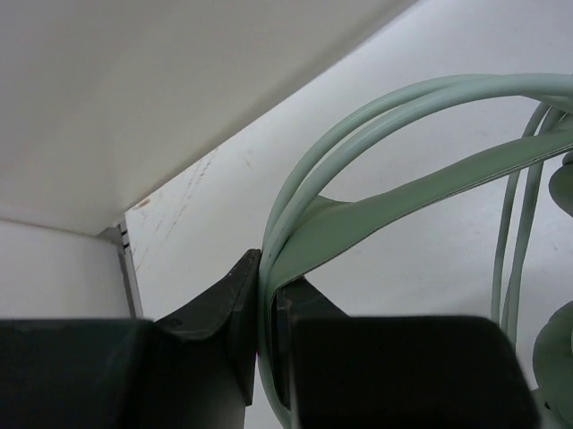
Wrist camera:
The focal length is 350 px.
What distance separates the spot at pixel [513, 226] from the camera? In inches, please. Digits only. 14.9
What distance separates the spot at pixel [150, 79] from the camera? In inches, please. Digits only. 17.8
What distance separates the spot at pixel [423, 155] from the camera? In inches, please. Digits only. 17.2
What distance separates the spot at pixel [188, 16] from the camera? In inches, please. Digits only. 15.7
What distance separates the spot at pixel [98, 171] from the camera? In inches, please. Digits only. 22.3
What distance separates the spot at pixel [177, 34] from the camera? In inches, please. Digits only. 16.2
